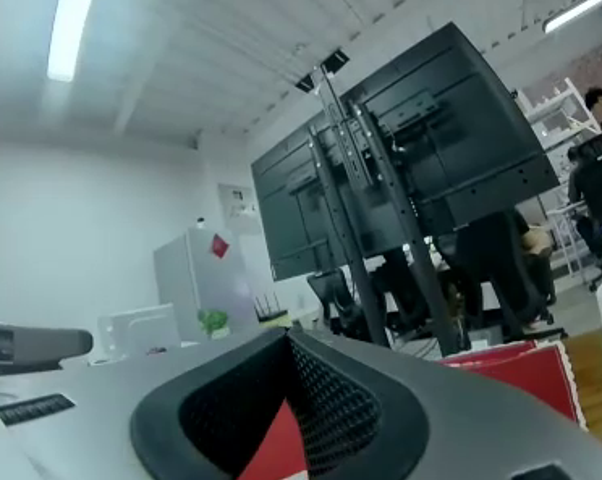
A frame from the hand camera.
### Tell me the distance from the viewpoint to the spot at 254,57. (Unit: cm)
195.7

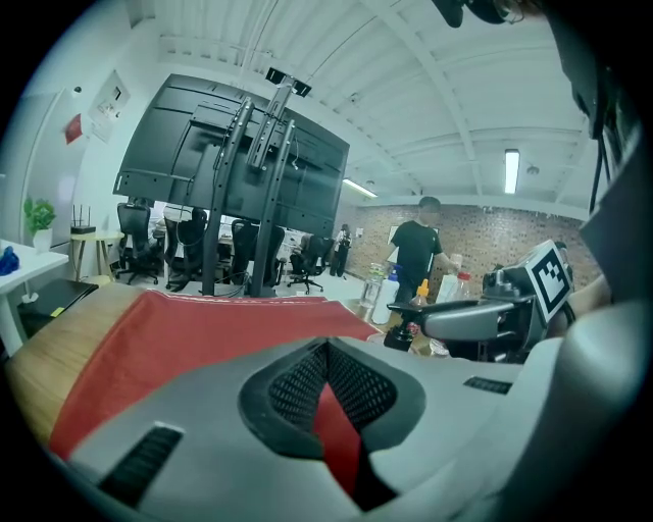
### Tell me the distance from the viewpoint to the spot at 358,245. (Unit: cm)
555.1

